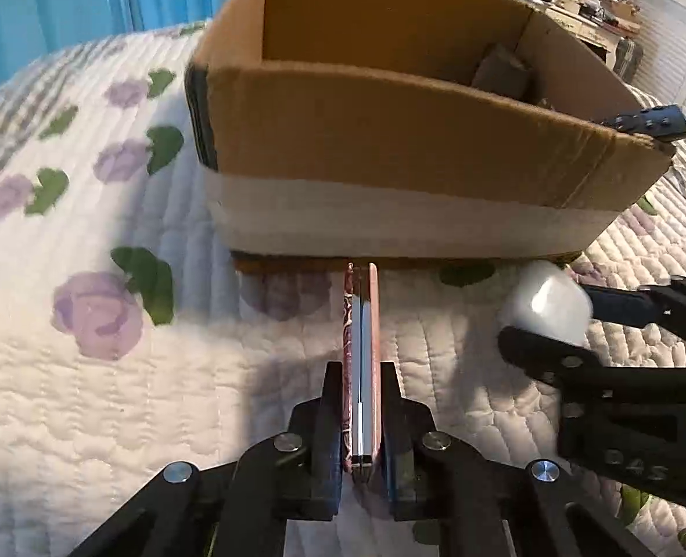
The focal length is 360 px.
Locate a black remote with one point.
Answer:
[647, 122]

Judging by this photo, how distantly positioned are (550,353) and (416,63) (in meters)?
0.264

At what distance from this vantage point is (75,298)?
126 millimetres

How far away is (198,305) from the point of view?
16.2 centimetres

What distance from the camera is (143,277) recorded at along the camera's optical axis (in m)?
0.159

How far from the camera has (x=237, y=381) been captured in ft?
0.478

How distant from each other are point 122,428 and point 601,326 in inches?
10.17

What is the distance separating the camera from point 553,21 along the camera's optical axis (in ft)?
0.556

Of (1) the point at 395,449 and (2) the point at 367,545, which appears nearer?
(1) the point at 395,449

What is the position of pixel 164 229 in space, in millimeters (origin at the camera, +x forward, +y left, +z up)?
(185, 102, 28)

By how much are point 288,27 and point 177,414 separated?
0.894ft

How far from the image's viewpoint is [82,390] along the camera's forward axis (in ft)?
0.376

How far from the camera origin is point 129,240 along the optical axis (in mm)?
169

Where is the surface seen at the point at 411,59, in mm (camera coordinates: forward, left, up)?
(261, -57, 188)

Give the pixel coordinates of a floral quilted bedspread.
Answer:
(81,350)

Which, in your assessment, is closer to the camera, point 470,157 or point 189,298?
point 470,157

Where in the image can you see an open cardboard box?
(406,164)

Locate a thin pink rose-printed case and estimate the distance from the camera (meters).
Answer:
(362, 350), 0.096 meters

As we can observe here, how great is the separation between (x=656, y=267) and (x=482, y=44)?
0.229 m

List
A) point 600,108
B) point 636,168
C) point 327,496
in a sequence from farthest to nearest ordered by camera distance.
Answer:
point 600,108
point 636,168
point 327,496

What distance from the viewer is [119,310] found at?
0.137 m
